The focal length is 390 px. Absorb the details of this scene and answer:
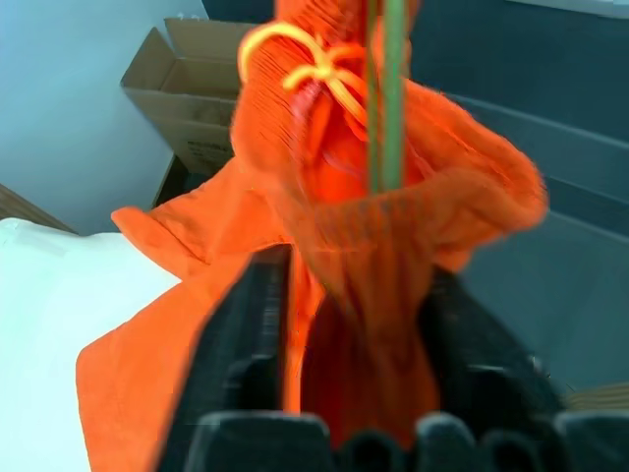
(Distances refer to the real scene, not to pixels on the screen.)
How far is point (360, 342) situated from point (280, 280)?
1.9 cm

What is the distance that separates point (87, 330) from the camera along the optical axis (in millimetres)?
293

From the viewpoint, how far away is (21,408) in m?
0.273

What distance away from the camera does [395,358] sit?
75 mm

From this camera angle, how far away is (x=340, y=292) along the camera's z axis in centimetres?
7.3

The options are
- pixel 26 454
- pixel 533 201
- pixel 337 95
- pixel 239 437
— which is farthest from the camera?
pixel 26 454

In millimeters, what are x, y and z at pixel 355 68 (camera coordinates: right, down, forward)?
(13, -47, 111)

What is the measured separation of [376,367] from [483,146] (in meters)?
0.054

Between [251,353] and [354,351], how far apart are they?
0.074ft

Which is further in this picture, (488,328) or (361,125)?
(361,125)

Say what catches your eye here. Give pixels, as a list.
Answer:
- thin olive wire hanger [393,98]

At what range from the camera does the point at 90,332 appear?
0.291 metres

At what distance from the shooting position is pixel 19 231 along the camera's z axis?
0.371 meters

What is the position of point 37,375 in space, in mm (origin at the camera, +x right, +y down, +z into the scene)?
(-197, 103, 283)

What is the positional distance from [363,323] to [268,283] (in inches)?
0.75

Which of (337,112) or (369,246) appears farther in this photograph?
(337,112)

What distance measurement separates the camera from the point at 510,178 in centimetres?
8.3

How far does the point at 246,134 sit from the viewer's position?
0.107m
